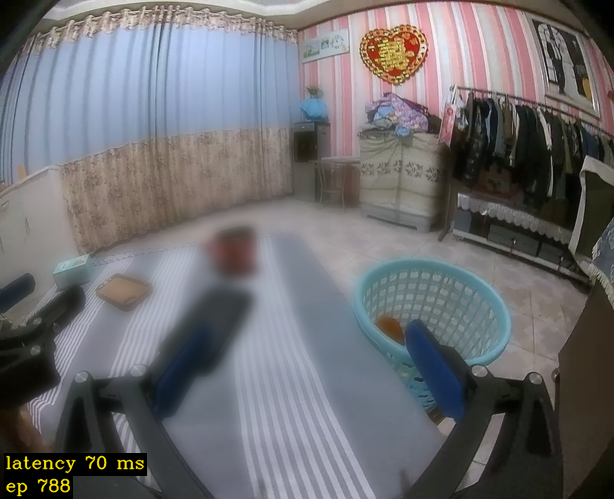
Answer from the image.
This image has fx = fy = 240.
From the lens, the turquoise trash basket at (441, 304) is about 40.2 cm away.
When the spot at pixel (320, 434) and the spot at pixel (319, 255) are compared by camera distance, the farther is the spot at pixel (319, 255).
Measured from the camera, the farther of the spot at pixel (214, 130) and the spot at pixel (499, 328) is the spot at pixel (214, 130).
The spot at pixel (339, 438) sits 15.2 cm from the camera.
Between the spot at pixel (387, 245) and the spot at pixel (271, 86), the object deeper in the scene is the spot at pixel (271, 86).
